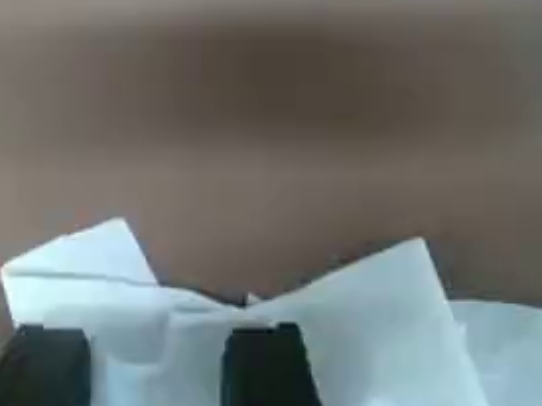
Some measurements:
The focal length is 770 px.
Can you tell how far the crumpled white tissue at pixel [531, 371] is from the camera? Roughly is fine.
0.18 m.
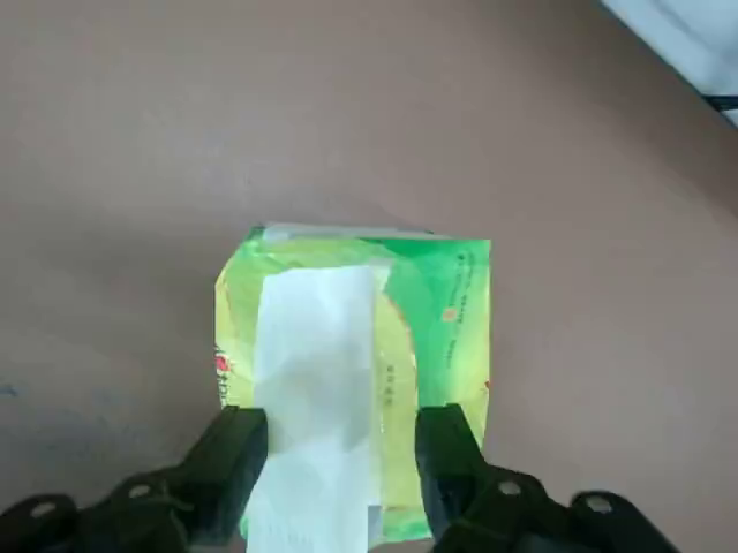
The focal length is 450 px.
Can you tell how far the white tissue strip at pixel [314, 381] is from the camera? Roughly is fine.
0.16 m.
